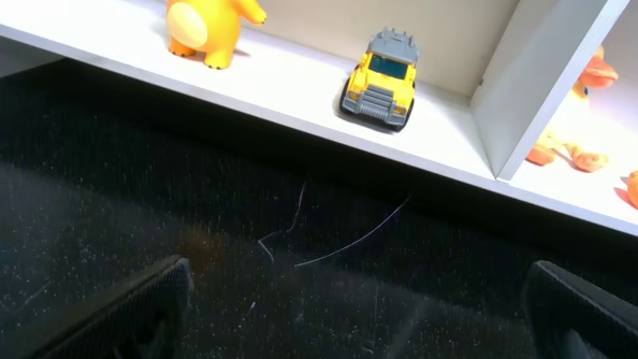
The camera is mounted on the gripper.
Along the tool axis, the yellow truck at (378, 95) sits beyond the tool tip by 22 centimeters.
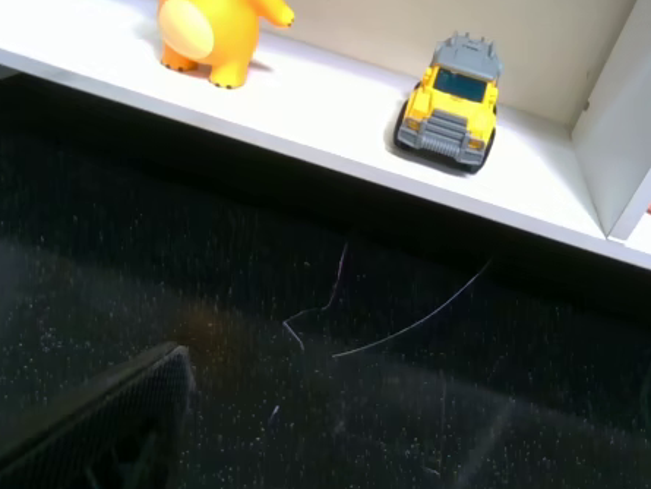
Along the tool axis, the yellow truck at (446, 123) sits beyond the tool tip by 22 centimeters.
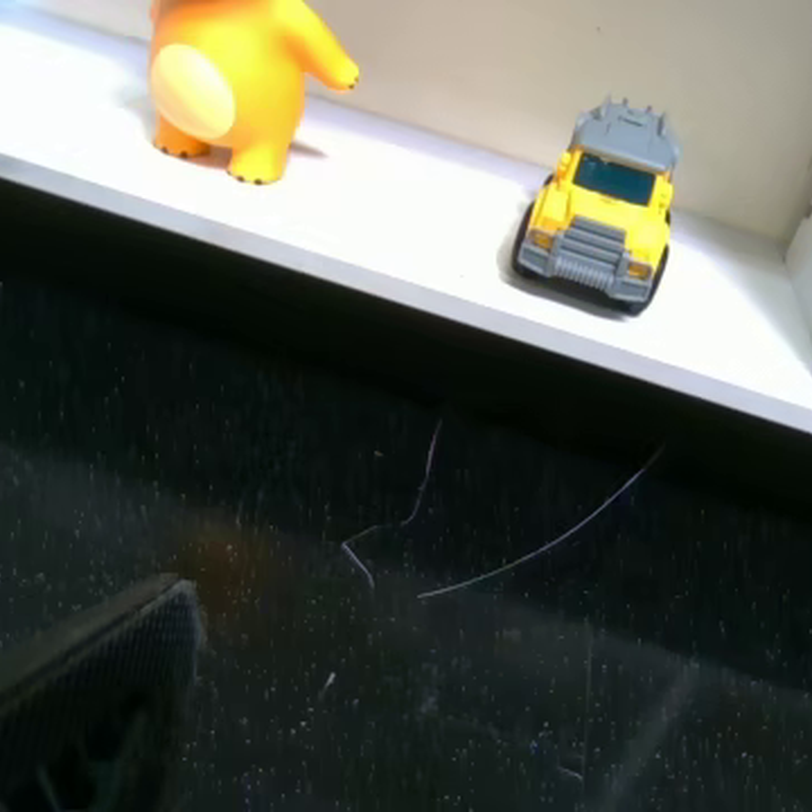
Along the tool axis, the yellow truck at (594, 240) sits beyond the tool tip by 22 centimeters.
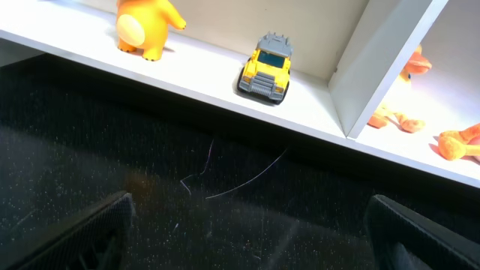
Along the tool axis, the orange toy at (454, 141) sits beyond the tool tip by 23 centimeters.
